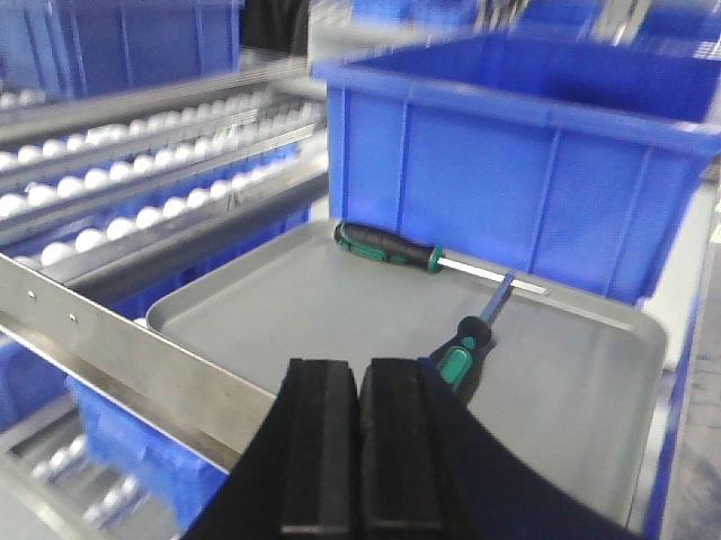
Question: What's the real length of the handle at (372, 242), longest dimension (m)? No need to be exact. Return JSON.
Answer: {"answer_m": 0.11}

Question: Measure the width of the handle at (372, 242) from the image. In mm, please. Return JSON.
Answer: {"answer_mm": 28}

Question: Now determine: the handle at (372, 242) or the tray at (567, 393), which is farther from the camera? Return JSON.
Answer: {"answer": "handle"}

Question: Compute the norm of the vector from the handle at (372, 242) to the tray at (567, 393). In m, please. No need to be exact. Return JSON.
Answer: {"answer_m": 0.23}

